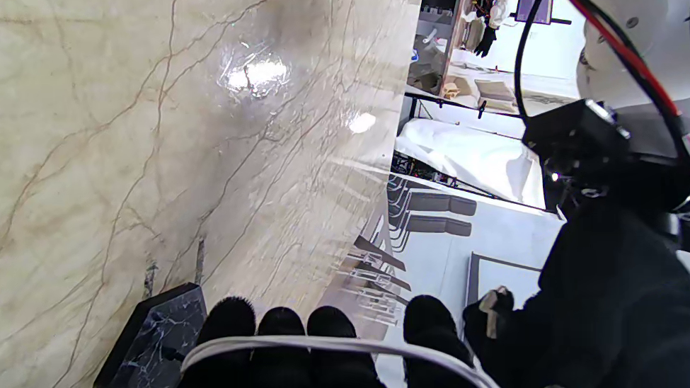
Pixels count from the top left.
I'm trying to figure out if the point at column 591, row 197 or the point at column 337, row 192 is closer to the camera. Which?
the point at column 591, row 197
what is distance of the point at column 156, row 301 to the camera
259 mm
Give the depth of the point at column 347, row 232 relative to the camera.
808 mm
Can you estimate how far the point at column 337, row 192 is from the point at column 458, row 39?
2161 mm
Based on this photo, what's the distance between the point at column 156, row 301 and the point at column 347, row 232?
565 mm
How far off is the point at column 386, row 3 from whoever took this picture?
633 mm
Can you tell how far the point at column 458, row 39 is from the camera?
2437 mm
